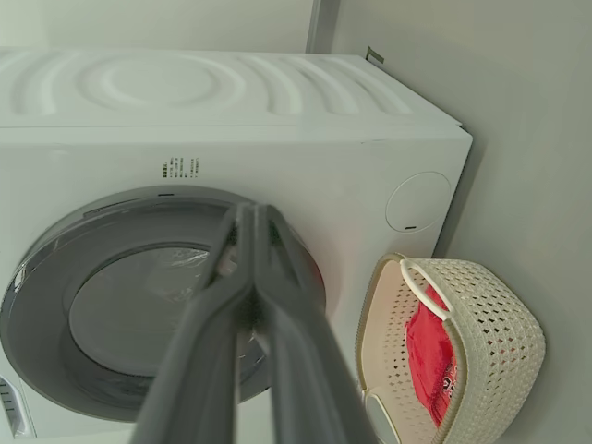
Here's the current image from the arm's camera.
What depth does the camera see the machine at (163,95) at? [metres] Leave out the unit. 0.61
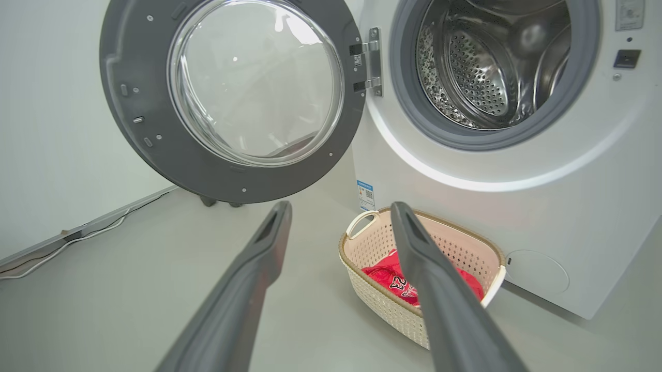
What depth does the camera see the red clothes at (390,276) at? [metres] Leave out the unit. 0.50
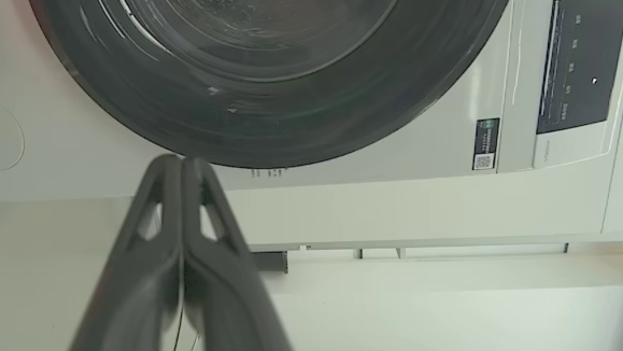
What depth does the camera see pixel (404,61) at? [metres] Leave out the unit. 0.52
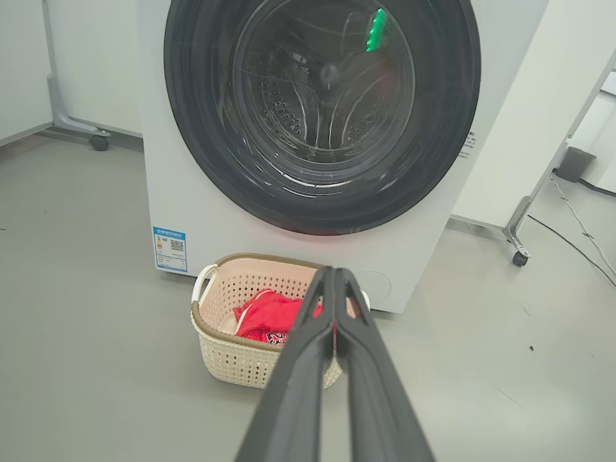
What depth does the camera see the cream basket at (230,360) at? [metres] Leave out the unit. 0.46
